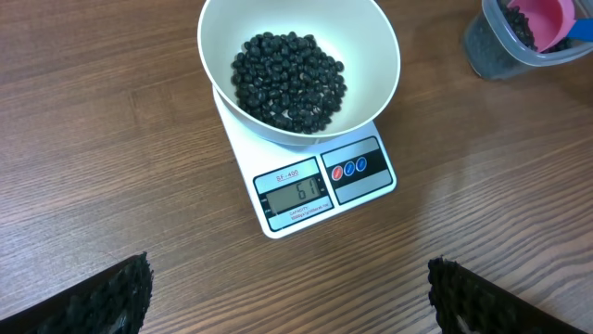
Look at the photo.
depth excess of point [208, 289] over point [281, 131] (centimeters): 6
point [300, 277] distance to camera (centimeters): 29
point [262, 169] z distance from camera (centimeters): 29
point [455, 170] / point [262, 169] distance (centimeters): 23
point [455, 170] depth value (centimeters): 36
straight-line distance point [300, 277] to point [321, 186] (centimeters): 9
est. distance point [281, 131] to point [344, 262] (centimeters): 16
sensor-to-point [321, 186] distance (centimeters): 30
